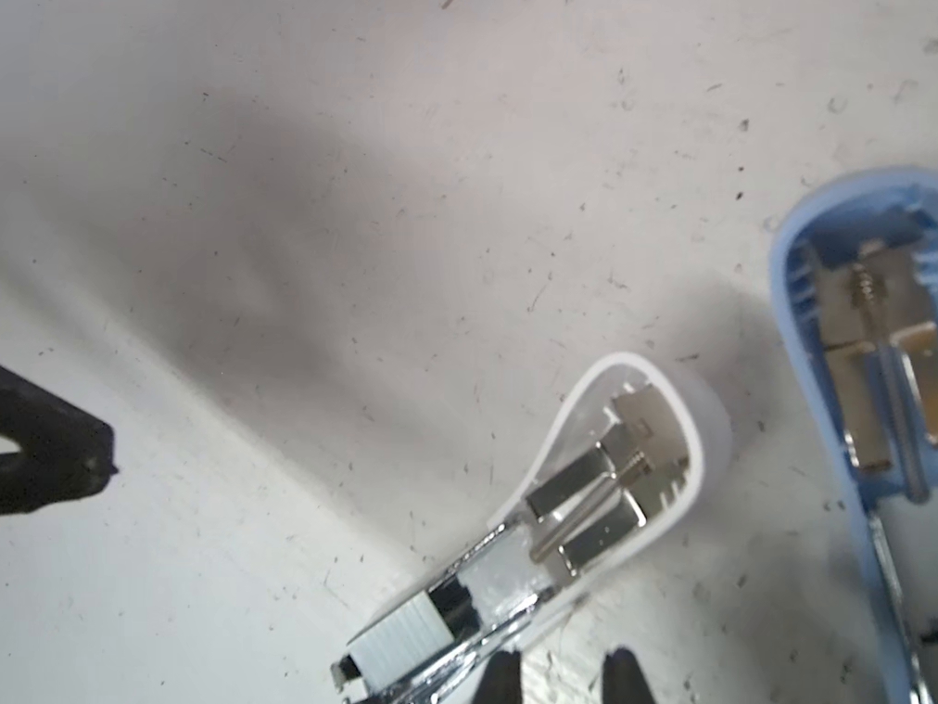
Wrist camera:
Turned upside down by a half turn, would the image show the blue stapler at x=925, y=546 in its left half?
yes

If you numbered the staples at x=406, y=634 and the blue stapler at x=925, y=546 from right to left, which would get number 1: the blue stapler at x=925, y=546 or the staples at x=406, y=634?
the blue stapler

